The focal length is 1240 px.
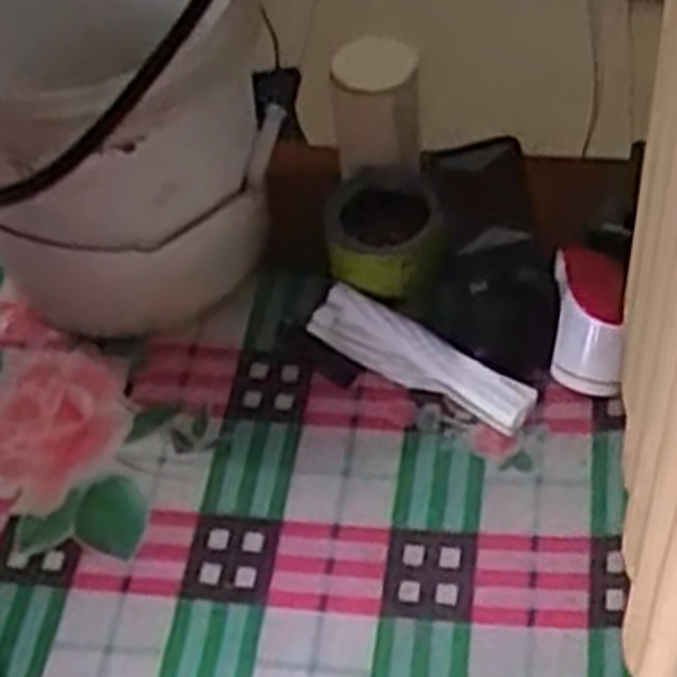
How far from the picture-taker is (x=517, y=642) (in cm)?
81.0

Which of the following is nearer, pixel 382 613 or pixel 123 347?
pixel 382 613

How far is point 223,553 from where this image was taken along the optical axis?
34.06 inches

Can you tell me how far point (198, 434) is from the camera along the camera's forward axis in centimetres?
93.4

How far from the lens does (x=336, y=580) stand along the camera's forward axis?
0.848 metres

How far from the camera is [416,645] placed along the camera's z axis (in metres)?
0.818

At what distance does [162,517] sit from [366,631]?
0.568 ft

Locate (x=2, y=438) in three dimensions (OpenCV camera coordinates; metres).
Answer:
(-0.246, 0.072, 0.928)

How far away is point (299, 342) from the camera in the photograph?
964mm

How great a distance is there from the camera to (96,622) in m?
0.842

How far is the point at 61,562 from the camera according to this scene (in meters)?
0.875

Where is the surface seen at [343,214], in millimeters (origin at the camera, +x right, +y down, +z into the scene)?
(4, -98, 975)

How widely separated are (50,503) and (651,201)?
50.8 centimetres

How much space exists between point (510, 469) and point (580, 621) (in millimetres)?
120

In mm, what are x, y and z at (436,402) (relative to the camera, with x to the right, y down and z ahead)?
(73, 47, 918)

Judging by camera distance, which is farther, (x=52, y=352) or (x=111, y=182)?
(x=52, y=352)

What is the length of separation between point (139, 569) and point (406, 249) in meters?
0.306

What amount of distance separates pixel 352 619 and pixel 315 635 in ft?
0.087

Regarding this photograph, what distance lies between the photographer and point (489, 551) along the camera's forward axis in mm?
848

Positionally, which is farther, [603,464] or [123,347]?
[123,347]

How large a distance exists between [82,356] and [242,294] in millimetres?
131
